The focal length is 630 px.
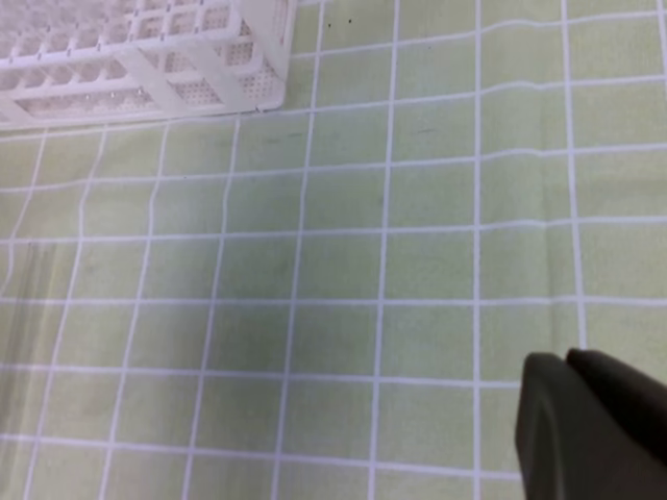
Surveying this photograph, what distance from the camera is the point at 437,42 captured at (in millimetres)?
367

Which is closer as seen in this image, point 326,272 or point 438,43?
point 326,272

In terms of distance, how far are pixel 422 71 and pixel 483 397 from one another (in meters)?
0.186

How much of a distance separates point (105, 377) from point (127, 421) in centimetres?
3.0

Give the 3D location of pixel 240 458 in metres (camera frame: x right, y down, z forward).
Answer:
(-0.041, 0.095, 0.317)

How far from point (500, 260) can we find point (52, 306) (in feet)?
0.851

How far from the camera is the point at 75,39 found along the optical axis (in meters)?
0.359

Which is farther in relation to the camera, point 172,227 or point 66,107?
point 66,107

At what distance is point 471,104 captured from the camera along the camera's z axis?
0.347 m

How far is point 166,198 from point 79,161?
74 millimetres

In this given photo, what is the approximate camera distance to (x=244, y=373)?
0.333 meters

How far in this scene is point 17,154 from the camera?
0.432m

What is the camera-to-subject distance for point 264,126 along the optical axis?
1.253 ft

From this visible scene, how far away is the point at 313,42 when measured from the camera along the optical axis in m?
0.393

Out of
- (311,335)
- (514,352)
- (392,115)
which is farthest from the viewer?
(392,115)

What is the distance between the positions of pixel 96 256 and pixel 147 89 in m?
0.104

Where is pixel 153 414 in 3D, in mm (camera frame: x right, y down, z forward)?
(-90, 78, 339)

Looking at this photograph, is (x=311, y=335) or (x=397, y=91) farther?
(x=397, y=91)

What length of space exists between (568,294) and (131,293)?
236 mm

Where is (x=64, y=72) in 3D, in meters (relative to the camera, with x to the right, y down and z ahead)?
(-0.154, -0.117, 0.382)

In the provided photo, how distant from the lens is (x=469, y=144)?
0.340 meters

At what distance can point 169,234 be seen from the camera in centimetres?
37.5

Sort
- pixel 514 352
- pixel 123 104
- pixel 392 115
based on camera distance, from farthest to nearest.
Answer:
pixel 123 104, pixel 392 115, pixel 514 352
